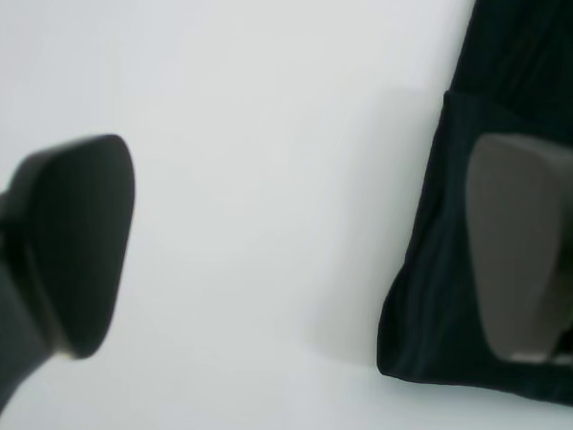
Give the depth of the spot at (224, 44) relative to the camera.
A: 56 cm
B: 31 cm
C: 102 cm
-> B
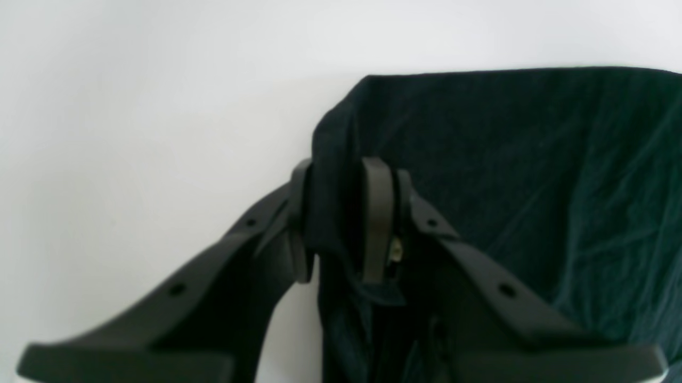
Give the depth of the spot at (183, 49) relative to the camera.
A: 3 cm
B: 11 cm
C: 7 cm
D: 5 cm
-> B
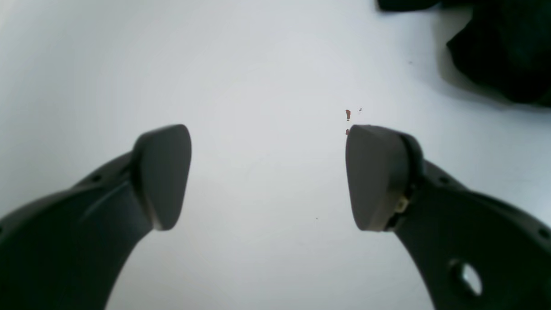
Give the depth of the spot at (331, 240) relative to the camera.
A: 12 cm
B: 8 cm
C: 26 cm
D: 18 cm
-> D
